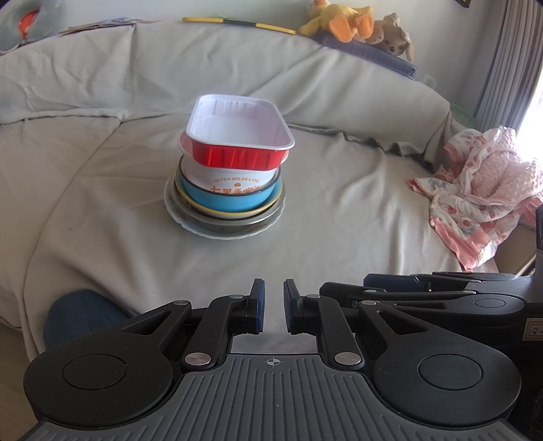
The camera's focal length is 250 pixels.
What's the depth to point [154, 345]? Measure in metres. Just the number.

0.062

Straight-line distance, point [414, 87] to the pink patterned cloth @ [475, 196]? Measure in metres. Just the number.

0.441

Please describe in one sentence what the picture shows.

The picture shows a black gripper facing a beige-covered surface on which a stack of colourful bowls and containers rests, with a crumpled pink and white cloth at the right and soft toys in the background.

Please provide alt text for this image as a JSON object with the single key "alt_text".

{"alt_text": "A stack of nested containers and bowls on a beige fabric surface, with a black gripper in the foreground and a patterned cloth to the right."}

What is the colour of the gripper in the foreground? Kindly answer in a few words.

Black

